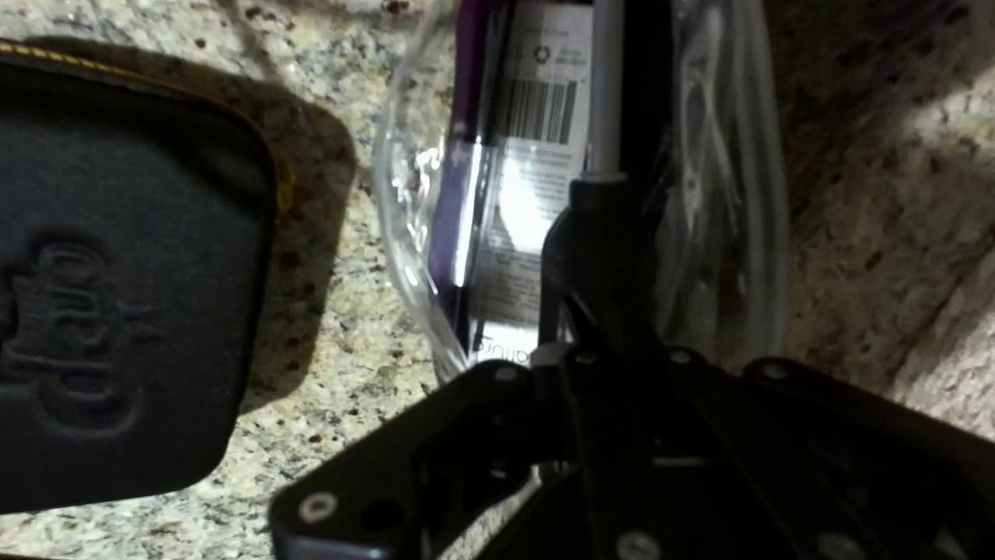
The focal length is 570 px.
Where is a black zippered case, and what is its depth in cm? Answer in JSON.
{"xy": [133, 295], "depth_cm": 16.3}
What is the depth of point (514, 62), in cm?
16.7
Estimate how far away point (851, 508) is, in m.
0.07
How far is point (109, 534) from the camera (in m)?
0.25
